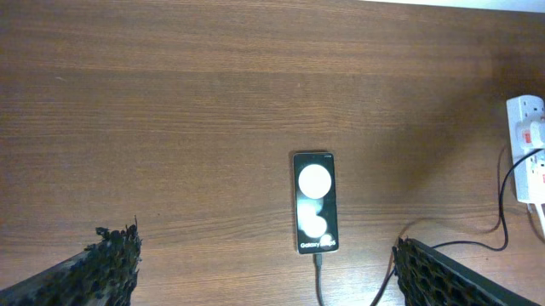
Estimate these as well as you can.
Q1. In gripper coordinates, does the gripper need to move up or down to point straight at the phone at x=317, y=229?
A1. Down

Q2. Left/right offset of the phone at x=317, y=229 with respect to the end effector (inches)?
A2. 2.9in right

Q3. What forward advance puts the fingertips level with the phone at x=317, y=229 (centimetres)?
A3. Around 28.4cm

